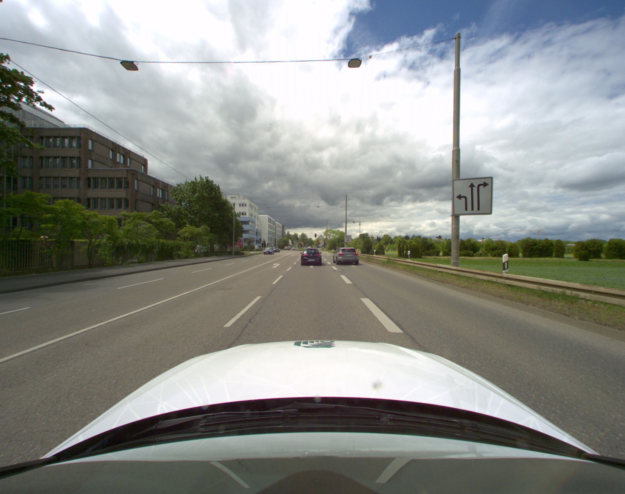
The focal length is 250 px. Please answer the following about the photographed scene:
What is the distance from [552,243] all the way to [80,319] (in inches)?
3793

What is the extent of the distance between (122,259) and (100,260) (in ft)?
7.39

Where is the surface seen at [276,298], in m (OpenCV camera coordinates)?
(-1.07, 1.51, 7.33)

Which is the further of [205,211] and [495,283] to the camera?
[205,211]

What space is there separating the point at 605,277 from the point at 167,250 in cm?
4064

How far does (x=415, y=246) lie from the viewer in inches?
2494

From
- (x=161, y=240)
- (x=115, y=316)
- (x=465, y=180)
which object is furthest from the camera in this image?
(x=161, y=240)

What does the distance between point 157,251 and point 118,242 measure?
3.34m

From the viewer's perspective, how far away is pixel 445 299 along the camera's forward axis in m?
7.04

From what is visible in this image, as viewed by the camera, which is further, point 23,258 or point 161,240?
point 161,240

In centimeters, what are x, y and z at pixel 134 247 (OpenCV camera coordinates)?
(-1684, 8, 2333)

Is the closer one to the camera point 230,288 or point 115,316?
point 115,316

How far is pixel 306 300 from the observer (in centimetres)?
713

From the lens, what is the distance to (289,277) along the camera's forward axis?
488 inches

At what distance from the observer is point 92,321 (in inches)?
204

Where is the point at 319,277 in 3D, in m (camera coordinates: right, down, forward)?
(0.33, 1.51, 12.21)

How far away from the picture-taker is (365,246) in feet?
236

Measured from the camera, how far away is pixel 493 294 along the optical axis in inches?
267

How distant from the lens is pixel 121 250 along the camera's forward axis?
21.8 m

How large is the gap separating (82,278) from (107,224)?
8.00m

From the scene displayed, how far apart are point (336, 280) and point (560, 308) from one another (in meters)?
7.45

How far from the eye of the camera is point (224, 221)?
3940 centimetres

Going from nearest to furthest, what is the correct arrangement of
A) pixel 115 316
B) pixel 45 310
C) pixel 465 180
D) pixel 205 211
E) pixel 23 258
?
pixel 115 316
pixel 45 310
pixel 465 180
pixel 23 258
pixel 205 211
